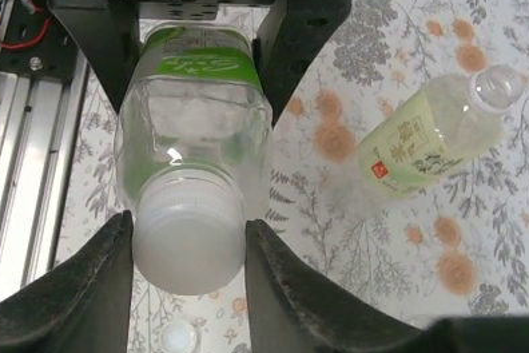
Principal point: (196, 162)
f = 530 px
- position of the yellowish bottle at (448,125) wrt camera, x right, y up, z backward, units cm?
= (17.0, 2.5, -35.3)
